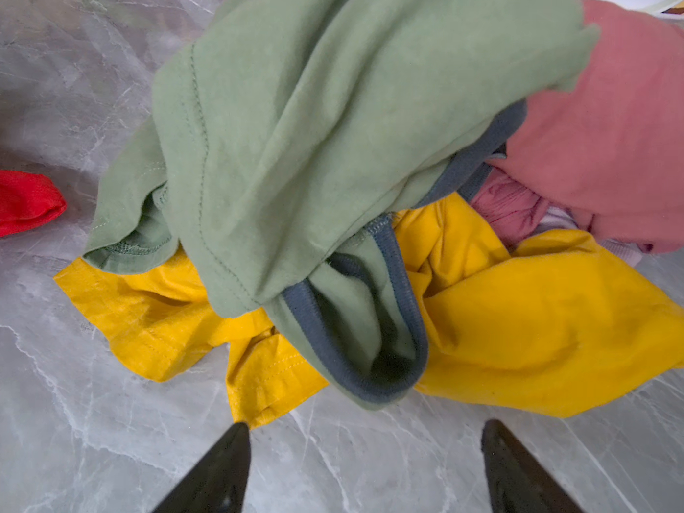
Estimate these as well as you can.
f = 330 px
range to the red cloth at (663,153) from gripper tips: 248 mm.
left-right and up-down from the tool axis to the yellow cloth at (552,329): 98 mm right, 22 mm down.
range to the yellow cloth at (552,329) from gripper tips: 123 mm.
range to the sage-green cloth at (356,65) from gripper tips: 119 mm.
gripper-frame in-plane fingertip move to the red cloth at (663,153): 193 mm right, 45 mm up.
